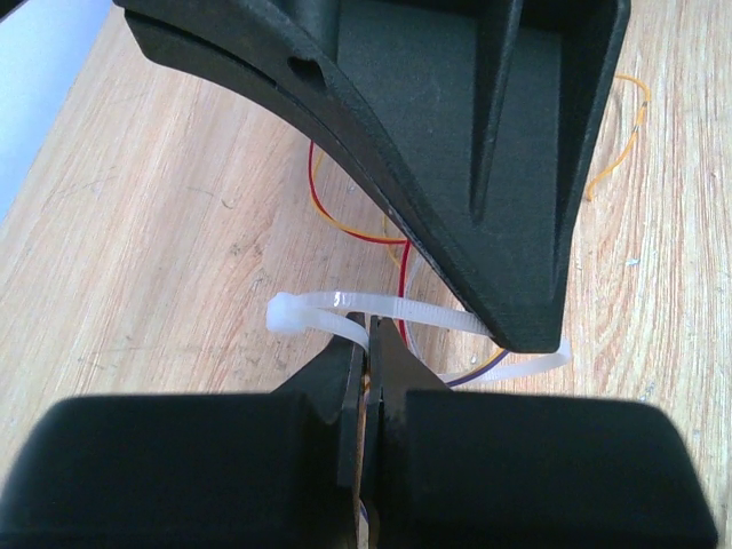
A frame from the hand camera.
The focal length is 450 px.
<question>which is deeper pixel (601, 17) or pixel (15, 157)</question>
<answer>pixel (15, 157)</answer>
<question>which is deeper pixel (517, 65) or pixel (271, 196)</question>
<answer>pixel (271, 196)</answer>
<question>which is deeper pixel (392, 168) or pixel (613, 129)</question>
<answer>pixel (613, 129)</answer>
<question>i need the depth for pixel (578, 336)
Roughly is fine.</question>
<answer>193 millimetres</answer>
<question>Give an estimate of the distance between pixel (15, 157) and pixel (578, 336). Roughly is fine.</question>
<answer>624 millimetres</answer>
